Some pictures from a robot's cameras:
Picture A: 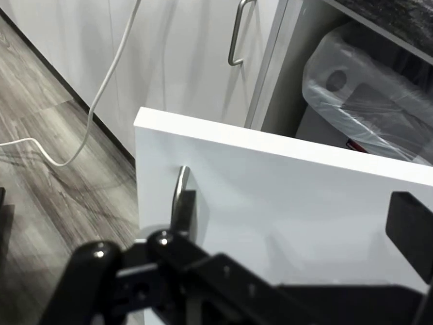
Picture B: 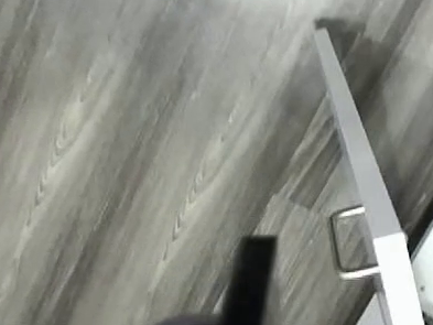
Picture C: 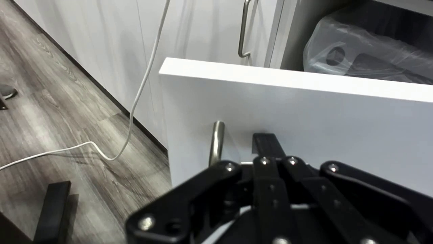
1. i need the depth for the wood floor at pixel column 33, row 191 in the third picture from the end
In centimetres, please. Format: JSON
{"estimate_cm": 113.2}
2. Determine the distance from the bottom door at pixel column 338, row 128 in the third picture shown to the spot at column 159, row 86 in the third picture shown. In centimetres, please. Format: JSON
{"estimate_cm": 70.1}
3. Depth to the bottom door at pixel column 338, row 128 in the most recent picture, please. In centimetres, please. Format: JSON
{"estimate_cm": 15.9}
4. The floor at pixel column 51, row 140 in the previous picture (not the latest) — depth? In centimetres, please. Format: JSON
{"estimate_cm": 133.4}
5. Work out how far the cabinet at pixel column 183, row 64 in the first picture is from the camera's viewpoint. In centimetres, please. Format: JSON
{"estimate_cm": 68.1}
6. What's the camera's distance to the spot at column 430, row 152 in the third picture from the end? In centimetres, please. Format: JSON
{"estimate_cm": 44.5}
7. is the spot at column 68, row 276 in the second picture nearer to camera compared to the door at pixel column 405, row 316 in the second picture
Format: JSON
{"estimate": false}
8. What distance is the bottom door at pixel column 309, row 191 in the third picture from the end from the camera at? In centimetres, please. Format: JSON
{"estimate_cm": 27.6}
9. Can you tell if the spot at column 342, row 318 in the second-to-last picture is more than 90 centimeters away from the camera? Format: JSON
{"estimate": true}
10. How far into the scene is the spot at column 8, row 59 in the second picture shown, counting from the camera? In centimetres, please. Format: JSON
{"estimate_cm": 129.5}
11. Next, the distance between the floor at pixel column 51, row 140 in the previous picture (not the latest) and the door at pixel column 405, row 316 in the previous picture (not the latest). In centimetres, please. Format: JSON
{"estimate_cm": 91.3}
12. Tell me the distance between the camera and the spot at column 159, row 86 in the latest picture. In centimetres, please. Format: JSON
{"estimate_cm": 79.6}
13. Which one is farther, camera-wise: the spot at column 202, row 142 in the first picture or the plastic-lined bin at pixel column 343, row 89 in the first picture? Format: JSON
{"estimate": "plastic-lined bin at pixel column 343, row 89 in the first picture"}
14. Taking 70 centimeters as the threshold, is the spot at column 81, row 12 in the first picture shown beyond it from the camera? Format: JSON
{"estimate": true}
